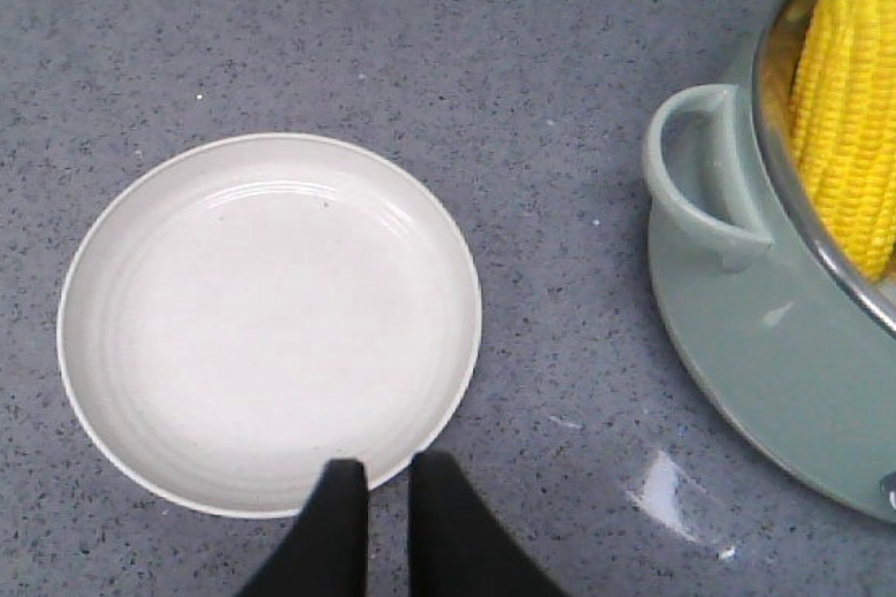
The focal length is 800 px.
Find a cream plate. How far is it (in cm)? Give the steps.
Pixel: (272, 317)
Opposite edges: (66, 390), (471, 255)
Span in pixels = sqrt((471 - 66)^2 + (390 - 255)^2) = 427 px
Physical span ≈ 19.3 cm
Distance = focal length * physical span / span in pixels = 800 * 19.3 / 427 = 36.2 cm
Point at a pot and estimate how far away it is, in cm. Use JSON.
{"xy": [803, 349], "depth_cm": 29.4}
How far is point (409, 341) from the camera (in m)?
0.39
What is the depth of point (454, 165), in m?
0.44
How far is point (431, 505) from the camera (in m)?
0.10
